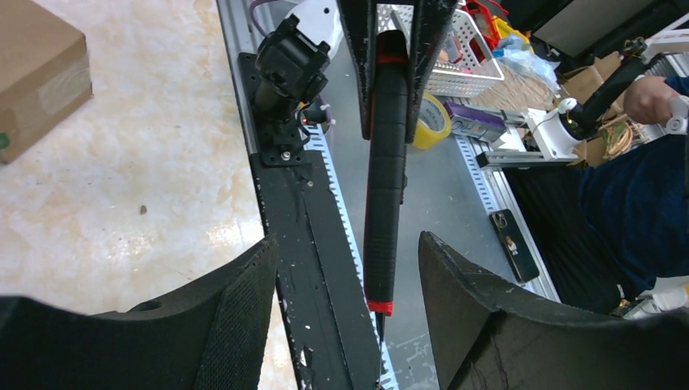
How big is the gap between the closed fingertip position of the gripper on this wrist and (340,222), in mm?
367

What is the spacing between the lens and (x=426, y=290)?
5.14 inches

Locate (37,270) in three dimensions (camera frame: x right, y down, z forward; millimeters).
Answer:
(-288, 69, 320)

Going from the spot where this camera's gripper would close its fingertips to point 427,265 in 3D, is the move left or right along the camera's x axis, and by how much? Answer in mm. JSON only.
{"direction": "right", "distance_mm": 28}

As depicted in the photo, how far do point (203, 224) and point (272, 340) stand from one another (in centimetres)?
15.8

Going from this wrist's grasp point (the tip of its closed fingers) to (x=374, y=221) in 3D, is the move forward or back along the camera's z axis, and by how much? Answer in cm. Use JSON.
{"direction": "forward", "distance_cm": 2.3}

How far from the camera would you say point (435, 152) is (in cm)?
71.1

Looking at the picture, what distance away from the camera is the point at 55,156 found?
0.365 m

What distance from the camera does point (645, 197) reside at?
0.813 m

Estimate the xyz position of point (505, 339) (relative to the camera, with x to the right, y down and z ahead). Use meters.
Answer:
(0.030, 0.028, 0.068)

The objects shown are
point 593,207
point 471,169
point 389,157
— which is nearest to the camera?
point 389,157

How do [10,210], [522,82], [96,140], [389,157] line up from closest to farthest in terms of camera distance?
[389,157] < [10,210] < [96,140] < [522,82]

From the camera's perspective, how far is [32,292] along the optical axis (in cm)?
31.2

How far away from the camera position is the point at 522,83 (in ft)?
7.247

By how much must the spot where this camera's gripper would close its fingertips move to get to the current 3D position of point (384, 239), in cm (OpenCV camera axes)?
(1.7, 0.2, 2.3)

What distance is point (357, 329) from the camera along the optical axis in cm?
45.8

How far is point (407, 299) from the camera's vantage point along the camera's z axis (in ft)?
1.718

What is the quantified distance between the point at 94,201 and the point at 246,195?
0.164 metres

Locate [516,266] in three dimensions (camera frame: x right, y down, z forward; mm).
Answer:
(324, 140, 682)

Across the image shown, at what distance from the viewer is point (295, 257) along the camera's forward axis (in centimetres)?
46.0

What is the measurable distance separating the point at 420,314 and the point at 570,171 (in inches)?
29.84

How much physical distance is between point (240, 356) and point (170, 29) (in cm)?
55.3

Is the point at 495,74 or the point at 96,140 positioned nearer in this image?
the point at 96,140

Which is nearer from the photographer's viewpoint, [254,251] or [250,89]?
[254,251]

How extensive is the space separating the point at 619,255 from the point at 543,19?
3.657 m

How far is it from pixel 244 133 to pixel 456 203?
41.0cm

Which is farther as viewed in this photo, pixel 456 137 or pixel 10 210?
pixel 456 137
